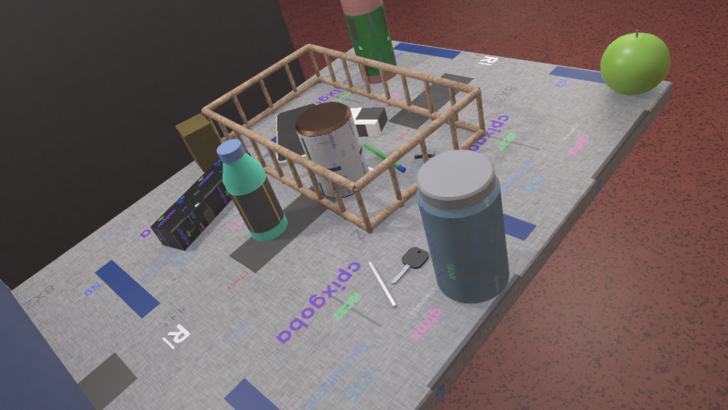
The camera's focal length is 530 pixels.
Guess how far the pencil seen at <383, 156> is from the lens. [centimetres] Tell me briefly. It's roughly 75.0 cm from the lens.
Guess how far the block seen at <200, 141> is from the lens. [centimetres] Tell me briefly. It's roughly 82.5 cm from the lens.
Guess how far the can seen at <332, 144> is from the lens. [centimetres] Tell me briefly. It's roughly 65.5 cm from the lens.
